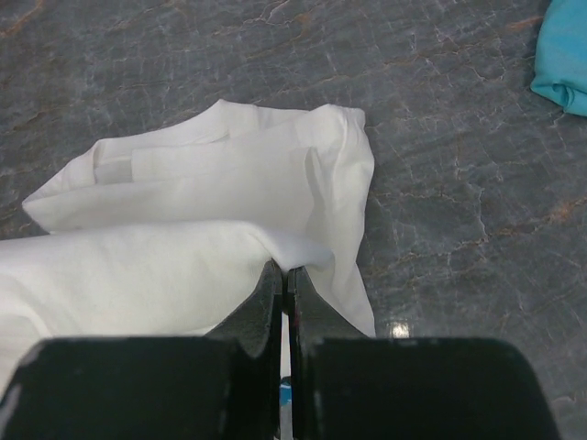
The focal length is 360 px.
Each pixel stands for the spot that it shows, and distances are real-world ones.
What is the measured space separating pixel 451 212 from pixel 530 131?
96mm

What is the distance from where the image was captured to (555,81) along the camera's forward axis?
277mm

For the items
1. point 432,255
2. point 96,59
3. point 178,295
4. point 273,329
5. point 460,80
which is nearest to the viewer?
point 273,329

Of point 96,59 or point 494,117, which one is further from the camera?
point 96,59

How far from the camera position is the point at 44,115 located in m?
0.37

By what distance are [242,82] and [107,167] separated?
0.15 m

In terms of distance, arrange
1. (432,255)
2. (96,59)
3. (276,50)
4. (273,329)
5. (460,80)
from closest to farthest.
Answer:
1. (273,329)
2. (432,255)
3. (460,80)
4. (276,50)
5. (96,59)

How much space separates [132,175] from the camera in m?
0.33

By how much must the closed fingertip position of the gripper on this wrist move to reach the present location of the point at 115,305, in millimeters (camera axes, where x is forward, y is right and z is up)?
(9, -77, -17)

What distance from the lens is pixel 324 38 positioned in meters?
0.34

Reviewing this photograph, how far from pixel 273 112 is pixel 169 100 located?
0.11 meters

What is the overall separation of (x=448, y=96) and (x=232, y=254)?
0.26 m

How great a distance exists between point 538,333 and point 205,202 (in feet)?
0.94

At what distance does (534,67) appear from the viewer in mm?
305

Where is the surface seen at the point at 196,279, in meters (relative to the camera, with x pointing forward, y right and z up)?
(0.157, -0.042, -0.026)

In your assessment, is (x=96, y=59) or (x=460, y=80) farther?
(x=96, y=59)

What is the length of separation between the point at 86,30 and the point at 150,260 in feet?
1.16

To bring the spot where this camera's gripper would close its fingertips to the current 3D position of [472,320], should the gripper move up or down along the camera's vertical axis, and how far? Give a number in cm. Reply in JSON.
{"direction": "down", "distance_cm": 5.7}

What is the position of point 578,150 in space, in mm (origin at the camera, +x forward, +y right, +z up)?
(289, 233, 57)

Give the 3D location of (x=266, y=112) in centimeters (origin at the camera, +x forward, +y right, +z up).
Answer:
(33.1, -2.4, 10.0)

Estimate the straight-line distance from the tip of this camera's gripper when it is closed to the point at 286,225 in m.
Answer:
0.15

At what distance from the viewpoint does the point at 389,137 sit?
0.31m

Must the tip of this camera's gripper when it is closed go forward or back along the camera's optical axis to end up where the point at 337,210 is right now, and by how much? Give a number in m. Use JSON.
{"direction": "forward", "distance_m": 0.149}

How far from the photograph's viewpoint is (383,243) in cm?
29.9

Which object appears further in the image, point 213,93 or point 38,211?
point 213,93

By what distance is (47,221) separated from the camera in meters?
0.30

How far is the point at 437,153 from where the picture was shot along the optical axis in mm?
305
